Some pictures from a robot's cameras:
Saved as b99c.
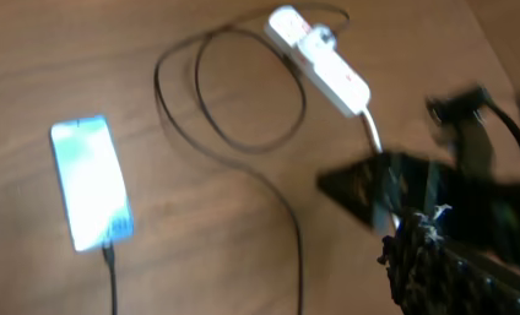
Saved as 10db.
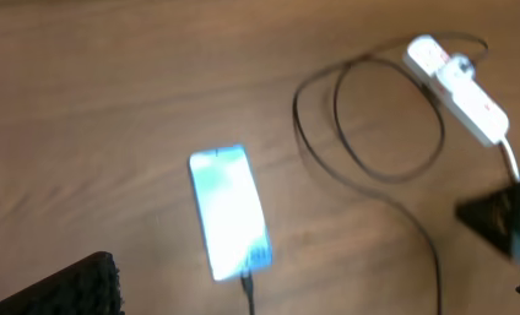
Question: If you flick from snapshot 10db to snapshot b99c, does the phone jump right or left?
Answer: left

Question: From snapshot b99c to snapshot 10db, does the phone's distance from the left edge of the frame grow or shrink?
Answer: grow

